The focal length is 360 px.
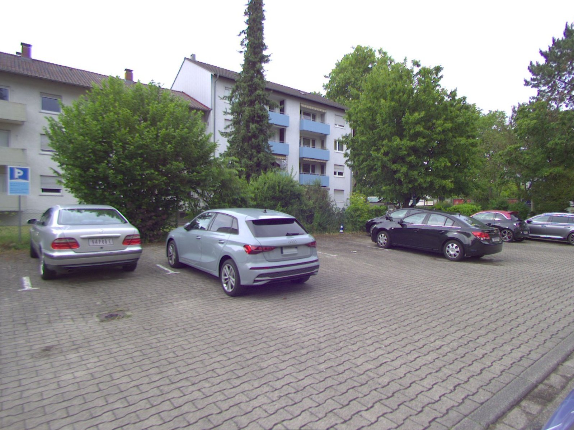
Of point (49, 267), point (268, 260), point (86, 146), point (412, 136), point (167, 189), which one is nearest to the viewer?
point (268, 260)

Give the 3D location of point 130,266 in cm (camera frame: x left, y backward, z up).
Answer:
(335, -775, -105)

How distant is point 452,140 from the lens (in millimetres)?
19785

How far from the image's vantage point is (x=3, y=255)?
9.24 meters

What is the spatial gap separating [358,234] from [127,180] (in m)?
10.5

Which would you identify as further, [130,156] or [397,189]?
[397,189]

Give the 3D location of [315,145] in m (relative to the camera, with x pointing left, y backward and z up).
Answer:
(-3.24, -40.05, 7.59)

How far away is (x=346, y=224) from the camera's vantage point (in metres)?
18.6

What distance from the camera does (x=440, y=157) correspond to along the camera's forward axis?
65.6ft

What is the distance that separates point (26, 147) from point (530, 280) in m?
29.0

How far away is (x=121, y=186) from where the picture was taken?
11.2 meters

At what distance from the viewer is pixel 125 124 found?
11148 millimetres

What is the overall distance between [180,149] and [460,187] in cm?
1771

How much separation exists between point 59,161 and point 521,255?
14903mm

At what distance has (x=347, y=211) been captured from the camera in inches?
765

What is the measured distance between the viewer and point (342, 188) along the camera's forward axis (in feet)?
135

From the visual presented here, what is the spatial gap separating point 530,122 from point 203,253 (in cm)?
2702

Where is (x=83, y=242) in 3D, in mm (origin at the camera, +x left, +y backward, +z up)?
(3666, -6574, -479)

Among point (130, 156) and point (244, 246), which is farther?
point (130, 156)

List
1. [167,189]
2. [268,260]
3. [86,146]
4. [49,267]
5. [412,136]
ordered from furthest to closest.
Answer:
[412,136] > [167,189] > [86,146] > [49,267] > [268,260]

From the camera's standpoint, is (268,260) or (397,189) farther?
(397,189)

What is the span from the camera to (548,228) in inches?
690

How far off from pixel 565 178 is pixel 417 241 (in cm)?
2049
